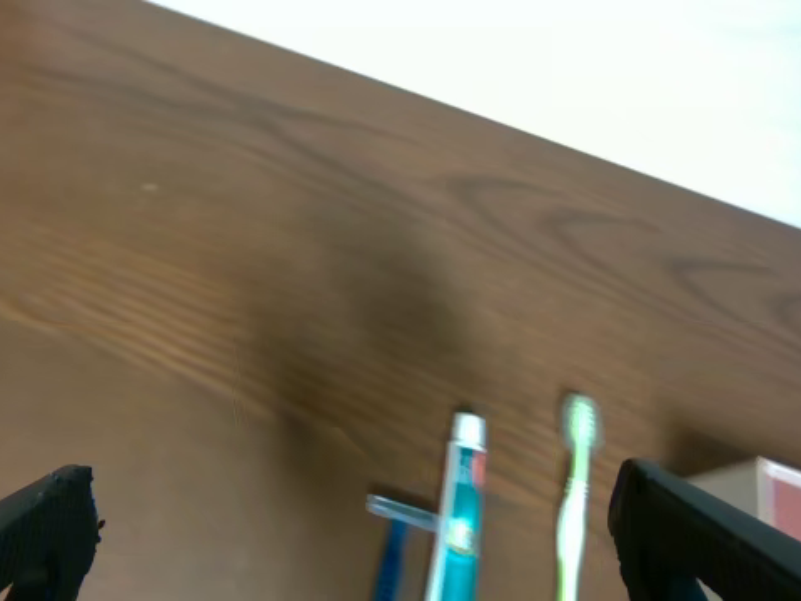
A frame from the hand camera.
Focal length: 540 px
the toothbrush located at column 581, row 414 distance from fingertips: 0.317 m
